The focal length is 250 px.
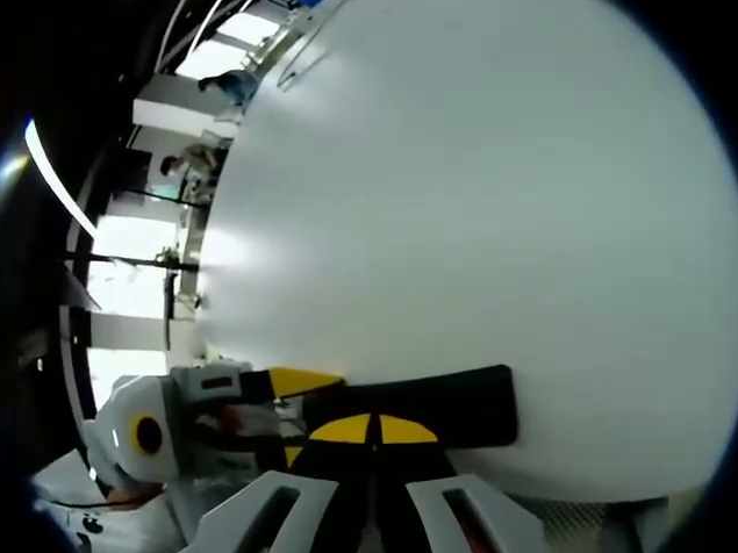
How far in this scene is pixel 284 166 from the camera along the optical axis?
30.2 cm

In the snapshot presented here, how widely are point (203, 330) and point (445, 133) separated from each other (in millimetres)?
616

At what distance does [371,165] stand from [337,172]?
1.64 inches

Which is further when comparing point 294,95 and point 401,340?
point 294,95

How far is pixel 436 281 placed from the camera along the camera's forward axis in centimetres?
13.4

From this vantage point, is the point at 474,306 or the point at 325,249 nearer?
the point at 474,306

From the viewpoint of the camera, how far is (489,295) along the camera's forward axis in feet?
0.370

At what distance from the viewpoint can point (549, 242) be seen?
0.310ft

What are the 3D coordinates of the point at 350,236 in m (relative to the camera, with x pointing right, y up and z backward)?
(-0.014, 0.031, -0.186)

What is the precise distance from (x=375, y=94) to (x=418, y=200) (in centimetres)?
14.7

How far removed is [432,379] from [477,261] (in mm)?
64

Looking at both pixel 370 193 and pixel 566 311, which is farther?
pixel 370 193

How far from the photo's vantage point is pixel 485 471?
0.296 feet

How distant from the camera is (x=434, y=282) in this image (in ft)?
0.443

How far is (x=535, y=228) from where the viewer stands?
0.329ft

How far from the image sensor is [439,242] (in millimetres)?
136

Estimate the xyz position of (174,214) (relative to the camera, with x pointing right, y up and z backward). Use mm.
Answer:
(-3186, 1110, -3039)

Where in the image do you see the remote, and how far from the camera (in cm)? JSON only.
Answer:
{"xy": [451, 407], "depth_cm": 9.9}
